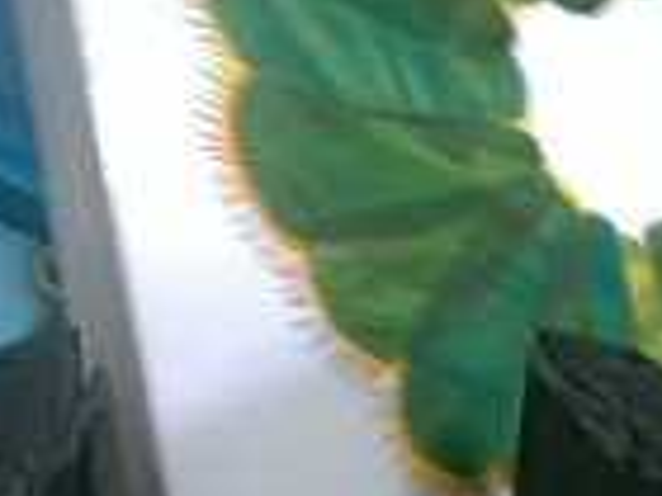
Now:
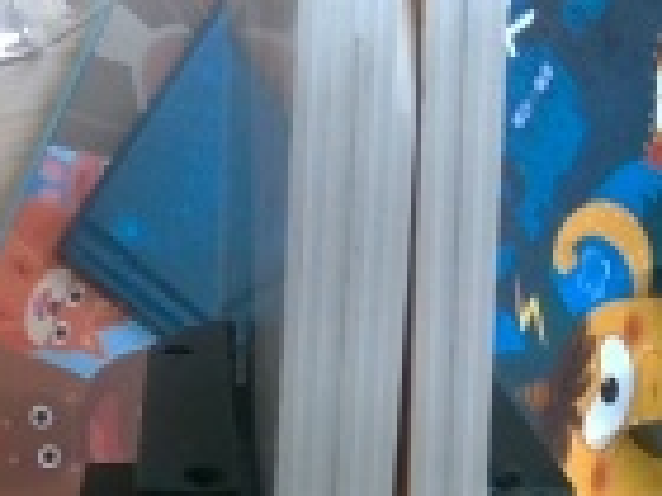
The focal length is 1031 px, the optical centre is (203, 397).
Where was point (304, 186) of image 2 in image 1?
moved
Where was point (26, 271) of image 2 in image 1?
out of view
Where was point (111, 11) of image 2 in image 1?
out of view
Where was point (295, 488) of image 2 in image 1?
moved
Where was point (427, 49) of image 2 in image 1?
moved
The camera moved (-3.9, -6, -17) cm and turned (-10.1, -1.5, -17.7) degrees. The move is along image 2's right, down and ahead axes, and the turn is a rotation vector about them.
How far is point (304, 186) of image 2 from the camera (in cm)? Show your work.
Match in image 1: it moved, so can't triangulate
Depth ≈ 7.0 cm
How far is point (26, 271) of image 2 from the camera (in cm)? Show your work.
Match in image 1: out of view, so can't triangulate
Depth ≈ 24.2 cm
